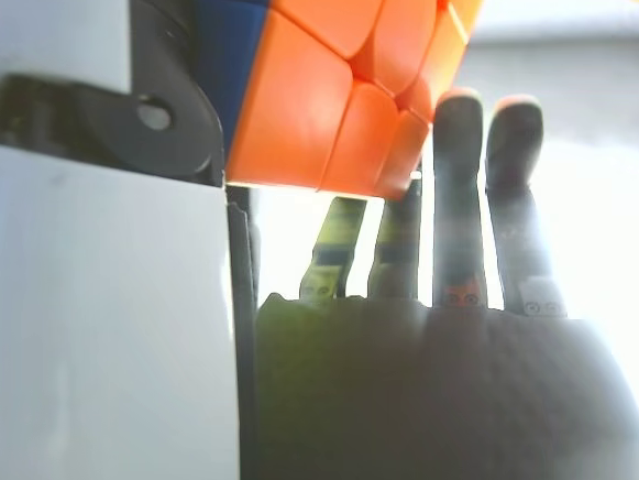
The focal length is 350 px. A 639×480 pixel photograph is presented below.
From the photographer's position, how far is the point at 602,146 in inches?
12.09

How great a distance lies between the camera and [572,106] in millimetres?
321

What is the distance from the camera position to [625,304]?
30.1 centimetres

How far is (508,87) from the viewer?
35.6 cm

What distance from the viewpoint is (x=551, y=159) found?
0.331 meters

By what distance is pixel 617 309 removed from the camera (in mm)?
304

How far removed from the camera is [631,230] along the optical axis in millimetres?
296

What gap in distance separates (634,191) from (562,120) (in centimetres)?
9.7

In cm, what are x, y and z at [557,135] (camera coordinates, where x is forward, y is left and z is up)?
(32.8, -24.4, 10.7)

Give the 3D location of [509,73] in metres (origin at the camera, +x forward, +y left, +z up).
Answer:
(0.356, -0.210, 0.185)

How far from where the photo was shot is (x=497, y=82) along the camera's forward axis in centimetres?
36.3

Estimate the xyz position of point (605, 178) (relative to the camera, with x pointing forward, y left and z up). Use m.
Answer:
(0.306, -0.280, 0.060)

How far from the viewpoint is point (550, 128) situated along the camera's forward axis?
332 millimetres
